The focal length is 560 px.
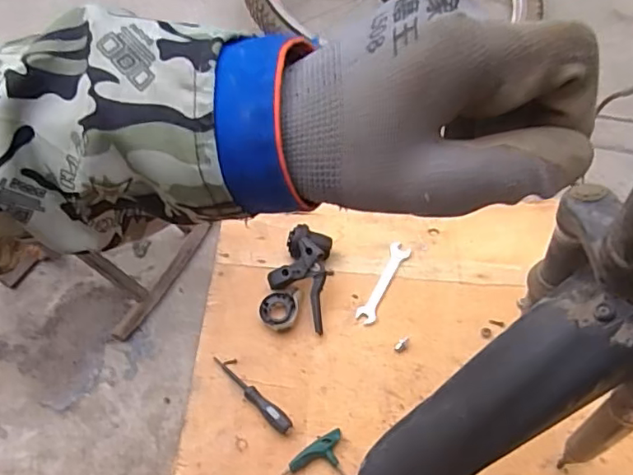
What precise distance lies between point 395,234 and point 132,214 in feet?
2.14

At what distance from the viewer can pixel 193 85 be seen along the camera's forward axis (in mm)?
232

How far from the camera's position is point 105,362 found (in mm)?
776

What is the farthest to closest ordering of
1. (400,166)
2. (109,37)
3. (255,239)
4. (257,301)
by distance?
(255,239), (257,301), (109,37), (400,166)

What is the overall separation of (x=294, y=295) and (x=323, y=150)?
585 mm

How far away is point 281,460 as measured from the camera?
66.9cm

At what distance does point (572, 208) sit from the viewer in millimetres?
363

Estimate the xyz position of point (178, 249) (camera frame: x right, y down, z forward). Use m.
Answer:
(-0.219, 0.021, 0.880)

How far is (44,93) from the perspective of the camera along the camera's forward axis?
10.41 inches

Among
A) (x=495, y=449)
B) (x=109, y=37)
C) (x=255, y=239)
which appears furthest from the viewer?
(x=255, y=239)

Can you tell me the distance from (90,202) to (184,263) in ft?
2.00

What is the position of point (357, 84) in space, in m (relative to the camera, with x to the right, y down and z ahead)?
(0.015, -0.056, 0.213)

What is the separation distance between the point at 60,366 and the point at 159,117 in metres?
0.65

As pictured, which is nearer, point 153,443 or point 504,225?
point 153,443

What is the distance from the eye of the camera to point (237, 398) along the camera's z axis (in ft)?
2.37

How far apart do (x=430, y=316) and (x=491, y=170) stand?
612 mm

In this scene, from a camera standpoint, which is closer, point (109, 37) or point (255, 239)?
point (109, 37)

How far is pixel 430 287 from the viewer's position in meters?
0.83

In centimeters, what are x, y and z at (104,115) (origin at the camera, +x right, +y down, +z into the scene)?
(-9.1, -5.2, 24.2)

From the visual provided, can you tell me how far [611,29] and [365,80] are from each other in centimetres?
125.0

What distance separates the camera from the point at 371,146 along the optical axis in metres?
0.21

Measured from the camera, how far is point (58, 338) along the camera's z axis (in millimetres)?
791
